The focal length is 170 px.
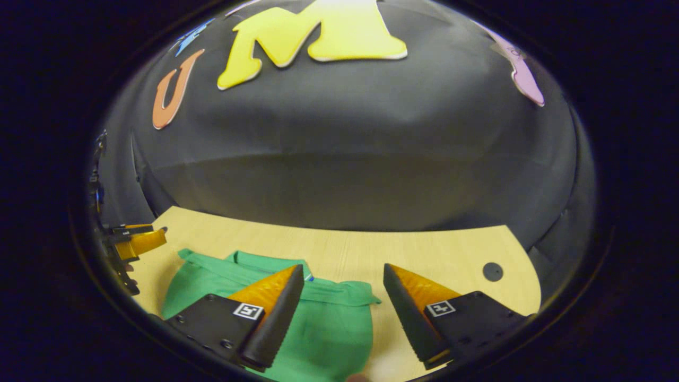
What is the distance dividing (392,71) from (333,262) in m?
0.352

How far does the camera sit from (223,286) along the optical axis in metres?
0.190

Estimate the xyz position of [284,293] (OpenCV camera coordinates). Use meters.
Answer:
(-0.036, 0.072, 0.089)

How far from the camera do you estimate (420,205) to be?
0.954 feet

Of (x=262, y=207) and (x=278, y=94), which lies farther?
(x=262, y=207)

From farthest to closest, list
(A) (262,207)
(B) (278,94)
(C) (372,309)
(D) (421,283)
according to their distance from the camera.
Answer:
(A) (262,207)
(B) (278,94)
(C) (372,309)
(D) (421,283)

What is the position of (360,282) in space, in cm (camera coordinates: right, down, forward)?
(3.0, 15.0, 22.6)

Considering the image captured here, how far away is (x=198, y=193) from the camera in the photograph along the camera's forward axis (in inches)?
13.58

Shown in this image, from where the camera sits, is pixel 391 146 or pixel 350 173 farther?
pixel 350 173

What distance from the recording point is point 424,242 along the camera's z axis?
0.969ft

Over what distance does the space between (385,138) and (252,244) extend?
0.327 meters

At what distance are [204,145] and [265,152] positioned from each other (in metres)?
0.173

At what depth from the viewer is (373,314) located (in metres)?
0.174

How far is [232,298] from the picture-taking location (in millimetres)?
69

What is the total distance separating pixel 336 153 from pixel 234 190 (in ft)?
0.795

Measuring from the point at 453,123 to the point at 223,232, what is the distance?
1.697ft

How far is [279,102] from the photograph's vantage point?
213mm

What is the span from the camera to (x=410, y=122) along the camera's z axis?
0.680ft

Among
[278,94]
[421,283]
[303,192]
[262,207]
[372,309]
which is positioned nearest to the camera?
[421,283]

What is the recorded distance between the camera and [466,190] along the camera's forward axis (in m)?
0.259

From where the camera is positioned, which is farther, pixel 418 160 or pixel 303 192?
pixel 303 192

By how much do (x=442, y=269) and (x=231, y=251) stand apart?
399 mm

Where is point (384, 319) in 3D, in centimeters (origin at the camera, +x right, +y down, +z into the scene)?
(5.9, 18.9, 16.4)
